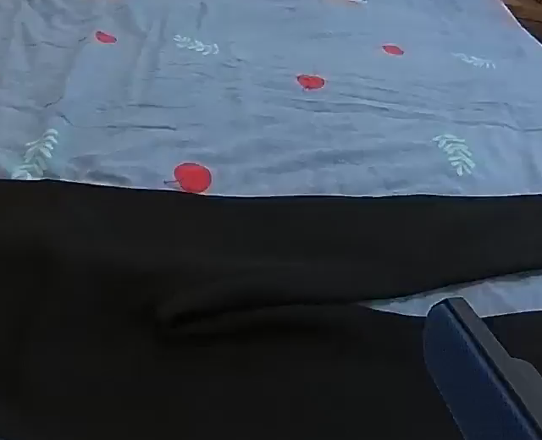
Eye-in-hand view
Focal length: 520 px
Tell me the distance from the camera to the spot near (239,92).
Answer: That's 77.7 cm.
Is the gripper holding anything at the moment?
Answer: Nothing visible
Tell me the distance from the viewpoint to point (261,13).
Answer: Approximately 104.6 cm.
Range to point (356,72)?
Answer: That's 87.2 cm.
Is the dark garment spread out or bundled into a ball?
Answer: Spread out
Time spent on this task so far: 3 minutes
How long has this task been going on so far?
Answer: It has been going on for 3 minutes.
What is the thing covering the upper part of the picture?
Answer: A patterned cloth or sheet
